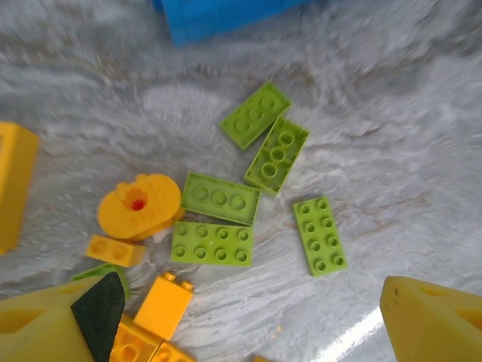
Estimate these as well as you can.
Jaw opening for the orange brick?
3.2 cm
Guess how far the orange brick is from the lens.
22.6 cm
